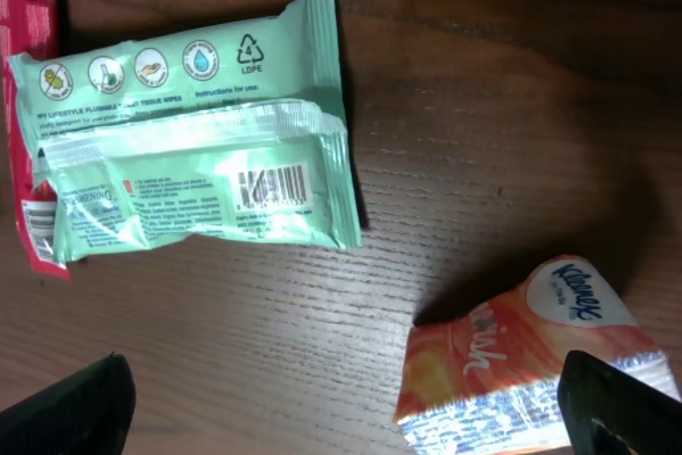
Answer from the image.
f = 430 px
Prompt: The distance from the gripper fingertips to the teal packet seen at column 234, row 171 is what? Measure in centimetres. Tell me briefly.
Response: Looks like 8.9 centimetres.

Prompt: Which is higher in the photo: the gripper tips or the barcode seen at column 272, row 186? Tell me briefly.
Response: The barcode seen at column 272, row 186 is higher in the photo.

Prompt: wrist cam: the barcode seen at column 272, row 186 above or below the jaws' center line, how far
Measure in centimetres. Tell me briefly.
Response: 2.4 centimetres up.

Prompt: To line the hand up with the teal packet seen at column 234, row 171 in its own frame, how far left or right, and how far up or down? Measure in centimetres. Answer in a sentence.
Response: Move the gripper 3.7 centimetres to the left and 2.8 centimetres up.

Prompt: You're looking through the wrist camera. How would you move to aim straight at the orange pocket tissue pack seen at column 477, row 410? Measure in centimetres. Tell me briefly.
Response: 3.8 centimetres to the right and 2.2 centimetres down.

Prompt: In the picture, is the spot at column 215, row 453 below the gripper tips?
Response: Yes.

